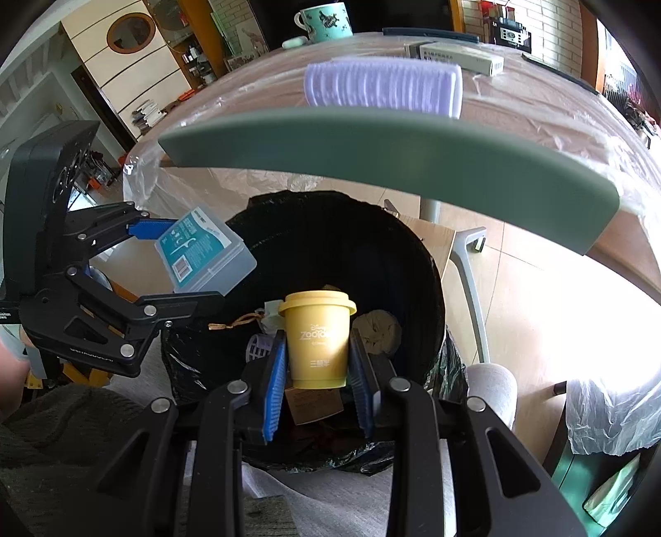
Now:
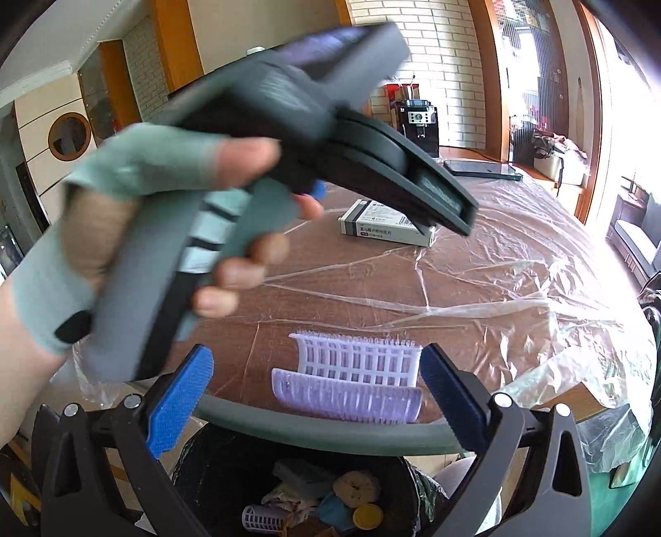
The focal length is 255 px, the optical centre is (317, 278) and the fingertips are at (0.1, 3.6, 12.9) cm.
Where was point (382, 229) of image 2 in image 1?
[444, 54]
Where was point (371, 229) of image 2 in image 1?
[434, 53]
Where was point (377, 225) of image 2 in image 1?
[439, 50]
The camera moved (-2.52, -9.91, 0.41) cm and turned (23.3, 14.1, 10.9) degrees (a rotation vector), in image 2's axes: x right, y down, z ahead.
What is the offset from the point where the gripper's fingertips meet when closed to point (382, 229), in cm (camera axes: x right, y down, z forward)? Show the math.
Match in image 1: (444, 54)
Lens distortion: too large to triangulate
Depth by eye ≈ 23.3 cm
Right of the camera ≈ 6.2 cm
Down from the camera ≈ -4.6 cm
Offset = (right, down, depth) − fingertips = (6.2, -4.6, 23.3) − (0.1, 3.6, 12.9) = (6.1, -8.2, 10.4) cm
Between the fingers? no
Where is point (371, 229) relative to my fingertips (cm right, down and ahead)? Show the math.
Match in image 1: (434, 53)
Lens distortion: too large to triangulate
Depth by eye ≈ 24.0 cm
Right of the camera ≈ 5.2 cm
Down from the camera ≈ -4.8 cm
Offset = (right, down, depth) − fingertips = (5.2, -4.8, 24.0) − (0.1, 3.6, 12.9) = (5.1, -8.4, 11.1) cm
Between the fingers? no
